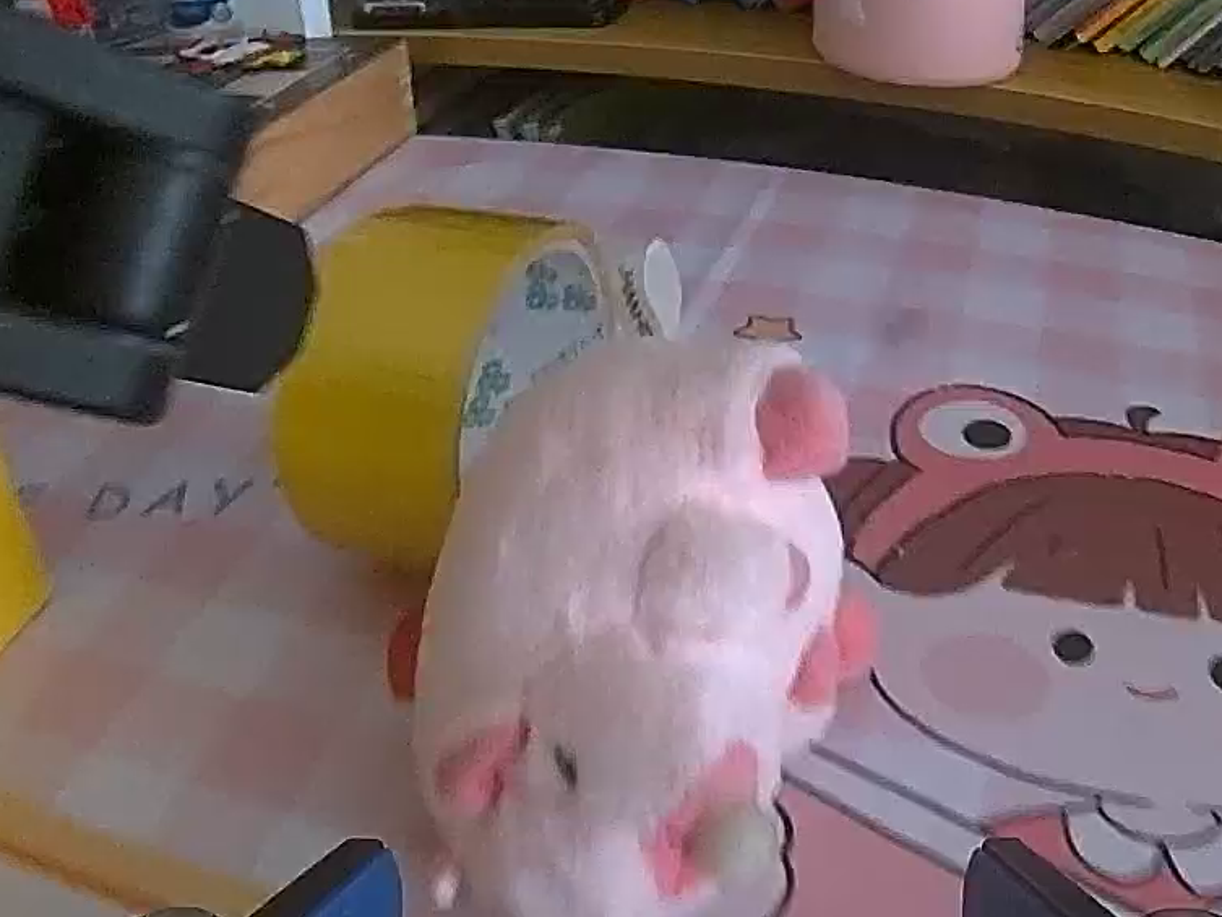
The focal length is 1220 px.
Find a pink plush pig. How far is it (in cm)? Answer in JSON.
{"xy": [633, 646], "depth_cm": 18.5}
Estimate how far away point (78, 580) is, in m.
0.283
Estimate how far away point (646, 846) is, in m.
0.178
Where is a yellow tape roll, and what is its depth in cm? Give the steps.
Position in the image: (382, 395)
Edge pixels: (285, 499), (564, 220)
Span in the image = √((564 - 285)² + (499 - 220)²) = 395 px
True span ≈ 8.1 cm
Distance from the camera = focal length · true span / span in the image = 1220 · 8.1 / 395 = 25.0 cm
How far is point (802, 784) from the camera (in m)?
0.232
